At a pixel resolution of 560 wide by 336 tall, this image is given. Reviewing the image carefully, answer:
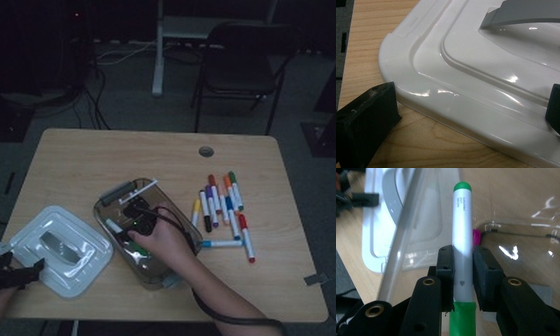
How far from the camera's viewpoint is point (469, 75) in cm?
11.0

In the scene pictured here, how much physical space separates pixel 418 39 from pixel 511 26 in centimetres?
7.8

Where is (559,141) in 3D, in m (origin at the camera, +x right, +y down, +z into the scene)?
(0.061, 0.031, 0.079)

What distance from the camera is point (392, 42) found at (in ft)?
0.373

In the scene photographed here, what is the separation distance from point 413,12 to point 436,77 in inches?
2.54

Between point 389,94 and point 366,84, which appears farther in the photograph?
point 366,84

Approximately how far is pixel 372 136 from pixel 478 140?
0.059 metres

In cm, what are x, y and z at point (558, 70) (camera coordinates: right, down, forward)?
(8.5, -1.1, 11.2)

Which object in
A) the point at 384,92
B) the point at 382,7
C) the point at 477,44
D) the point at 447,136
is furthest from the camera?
the point at 382,7

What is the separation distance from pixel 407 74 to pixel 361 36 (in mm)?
66

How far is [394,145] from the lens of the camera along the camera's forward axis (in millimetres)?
96

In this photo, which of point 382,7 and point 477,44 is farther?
point 382,7

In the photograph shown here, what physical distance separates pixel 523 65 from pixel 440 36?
0.069m

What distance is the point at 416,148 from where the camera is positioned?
9.5 centimetres

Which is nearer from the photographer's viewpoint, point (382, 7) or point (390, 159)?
point (390, 159)

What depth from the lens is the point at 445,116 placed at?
3.62 inches

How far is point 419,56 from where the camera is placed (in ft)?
0.374

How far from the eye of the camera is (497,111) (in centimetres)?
9.3

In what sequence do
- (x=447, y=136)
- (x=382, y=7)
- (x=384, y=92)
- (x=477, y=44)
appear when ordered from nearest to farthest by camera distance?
(x=384, y=92) → (x=447, y=136) → (x=477, y=44) → (x=382, y=7)

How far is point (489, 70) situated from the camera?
10.9 cm

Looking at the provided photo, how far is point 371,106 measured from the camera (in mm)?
66

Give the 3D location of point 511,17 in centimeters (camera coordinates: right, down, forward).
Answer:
(4.5, -4.7, 10.5)
